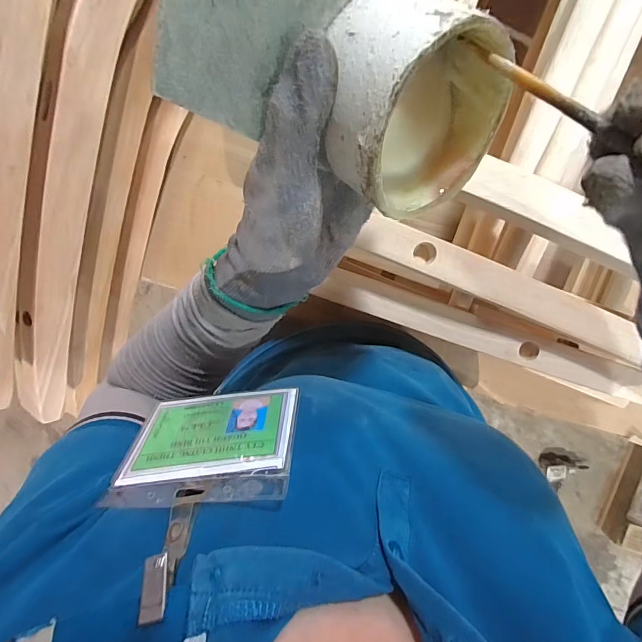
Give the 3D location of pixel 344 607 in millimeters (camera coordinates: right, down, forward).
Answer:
(11, 138, 197)

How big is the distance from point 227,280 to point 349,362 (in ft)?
0.57

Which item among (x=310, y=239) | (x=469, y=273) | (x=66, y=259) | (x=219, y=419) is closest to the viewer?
(x=310, y=239)

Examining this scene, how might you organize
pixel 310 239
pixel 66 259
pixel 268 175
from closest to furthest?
pixel 268 175, pixel 310 239, pixel 66 259

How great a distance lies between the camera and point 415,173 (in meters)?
0.21

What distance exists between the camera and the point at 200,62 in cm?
14.2

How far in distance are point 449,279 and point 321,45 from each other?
0.751 feet

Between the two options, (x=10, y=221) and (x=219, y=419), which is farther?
(x=10, y=221)

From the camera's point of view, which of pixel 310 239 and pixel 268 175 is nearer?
pixel 268 175

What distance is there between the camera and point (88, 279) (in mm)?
535

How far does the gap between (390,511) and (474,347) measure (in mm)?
200

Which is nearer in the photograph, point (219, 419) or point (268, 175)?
point (268, 175)

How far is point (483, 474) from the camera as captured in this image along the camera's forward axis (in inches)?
9.42

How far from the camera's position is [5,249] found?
387 mm

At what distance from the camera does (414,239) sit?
13.08 inches

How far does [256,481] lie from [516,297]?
0.26 m

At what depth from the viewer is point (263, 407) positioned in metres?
0.25

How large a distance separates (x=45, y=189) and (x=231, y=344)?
0.992 ft

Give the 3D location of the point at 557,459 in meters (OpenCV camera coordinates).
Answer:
(0.773, 0.454, 1.334)

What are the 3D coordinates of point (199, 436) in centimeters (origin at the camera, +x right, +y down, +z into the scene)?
(-7.2, 6.8, 24.2)

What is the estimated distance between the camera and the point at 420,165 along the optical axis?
209 mm

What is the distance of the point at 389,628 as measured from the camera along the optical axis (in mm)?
194

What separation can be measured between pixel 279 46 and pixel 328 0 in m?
0.03
